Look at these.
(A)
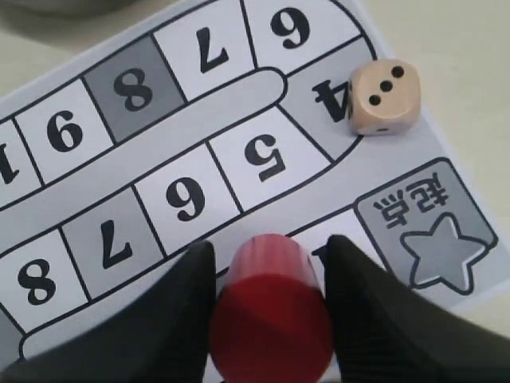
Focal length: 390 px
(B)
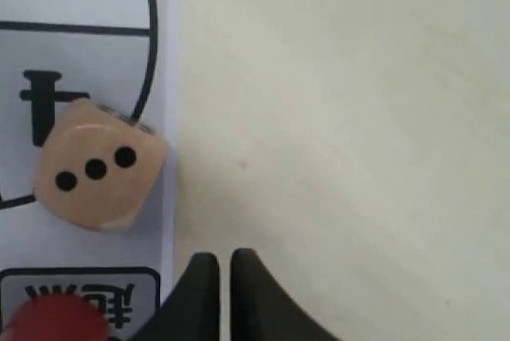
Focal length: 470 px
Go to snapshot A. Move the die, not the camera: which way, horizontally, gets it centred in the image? Left.
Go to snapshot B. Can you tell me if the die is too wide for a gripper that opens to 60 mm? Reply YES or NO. NO.
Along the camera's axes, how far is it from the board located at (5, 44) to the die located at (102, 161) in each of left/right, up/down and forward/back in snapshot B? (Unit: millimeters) 33 mm to the right, 36 mm down and 19 mm back.
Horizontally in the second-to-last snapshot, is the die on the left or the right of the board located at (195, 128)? Right.
